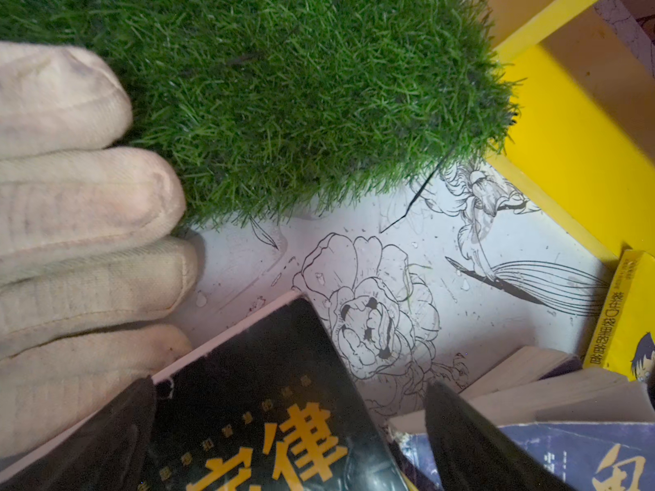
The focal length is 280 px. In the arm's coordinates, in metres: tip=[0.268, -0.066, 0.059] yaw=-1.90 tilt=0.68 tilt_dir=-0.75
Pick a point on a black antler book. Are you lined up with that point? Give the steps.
Black antler book: pixel (251, 404)
Going straight down, the gripper lands at: (279, 389)
Error right in the picture ≈ -0.010 m
Error up in the picture ≈ -0.005 m
Picture right, in the arm's axes = (cos(yaw), sin(yaw)) = (cos(-1.90), sin(-1.90)) = (-0.323, -0.946)
Picture up, in the arm's axes = (-sin(yaw), cos(yaw)) = (0.946, -0.323)
Move = error right * picture right + error up * picture up = -0.010 * (-0.323, -0.946) + (-0.005) * (0.946, -0.323) = (-0.001, 0.011) m
Target = tip + move = (0.268, -0.066) + (-0.001, 0.011) = (0.267, -0.055) m
Distance to move = sqrt((-0.001)^2 + 0.011^2) = 0.011 m
Lined up (within 0.02 m)? 0.011 < 0.02, so yes
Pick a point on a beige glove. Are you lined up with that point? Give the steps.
Beige glove: pixel (38, 213)
Going straight down, the gripper lands at: (279, 389)
Error right in the picture ≈ -0.084 m
Error up in the picture ≈ 0.059 m
Picture right, in the arm's axes = (cos(yaw), sin(yaw)) = (cos(-1.90), sin(-1.90)) = (-0.323, -0.946)
Picture up, in the arm's axes = (-sin(yaw), cos(yaw)) = (0.946, -0.323)
Move = error right * picture right + error up * picture up = -0.084 * (-0.323, -0.946) + 0.059 * (0.946, -0.323) = (0.083, 0.060) m
Target = tip + move = (0.268, -0.066) + (0.083, 0.060) = (0.351, -0.006) m
Distance to move = sqrt(0.083^2 + 0.060^2) = 0.102 m
Lined up (within 0.02 m)? 0.102 >= 0.02, so no
